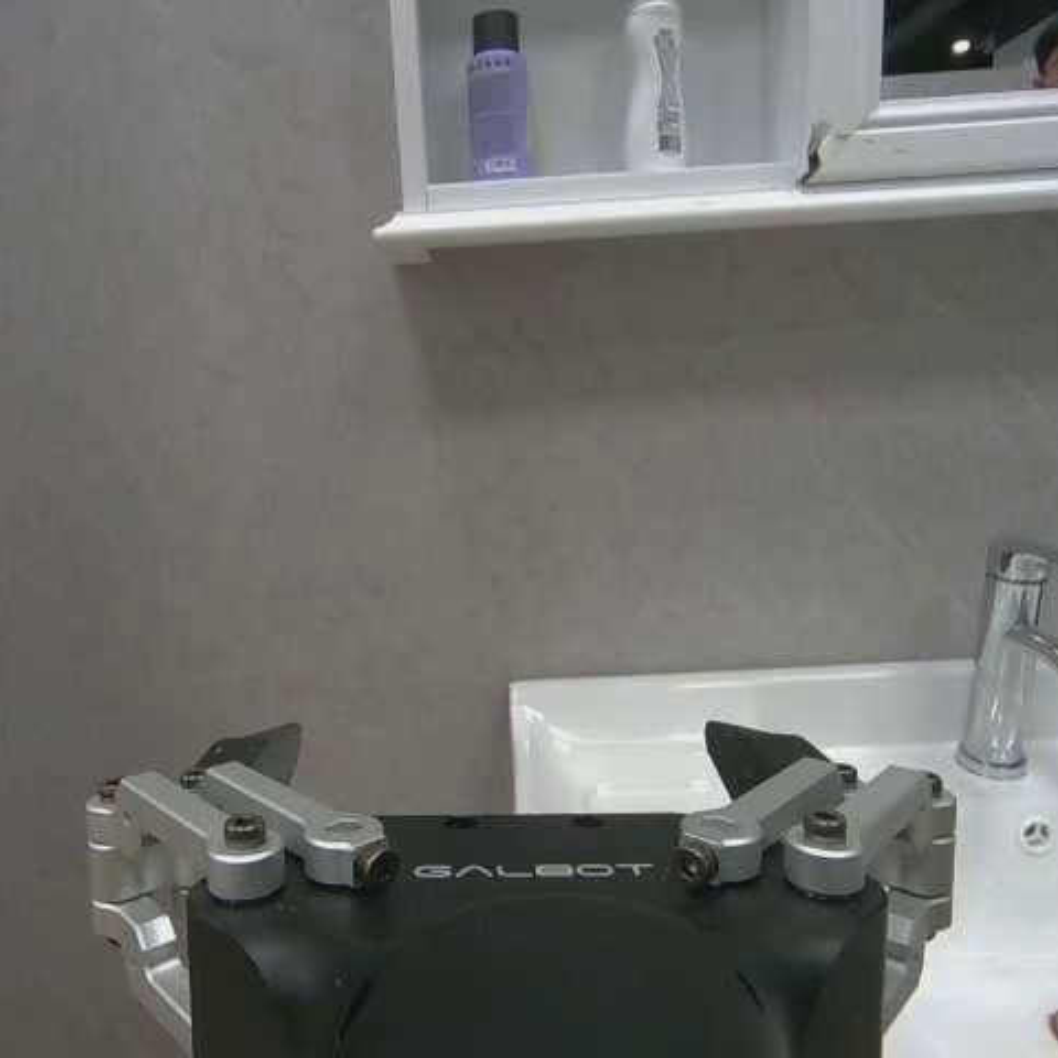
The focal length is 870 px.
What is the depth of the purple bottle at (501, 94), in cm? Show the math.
Physical size ≈ 4.1 cm
Opposite edges: (470, 97), (527, 93)
Size in the image = √((527 - 470)² + (97 - 93)²) = 57 px
Depth = focal length × physical size / size in the image = 870 × 4.1 / 57 = 62.6 cm
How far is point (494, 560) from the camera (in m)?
0.765
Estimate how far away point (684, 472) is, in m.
0.743
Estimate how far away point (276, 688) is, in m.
0.798
